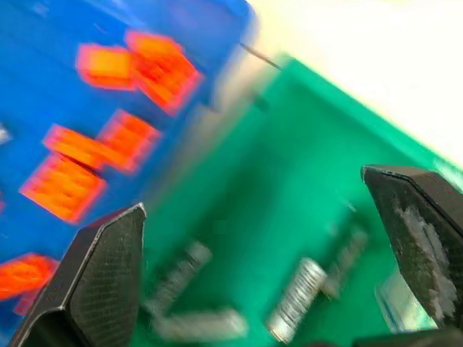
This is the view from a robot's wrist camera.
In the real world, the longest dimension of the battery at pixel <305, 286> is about 5 cm.
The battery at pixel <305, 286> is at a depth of 20 cm.
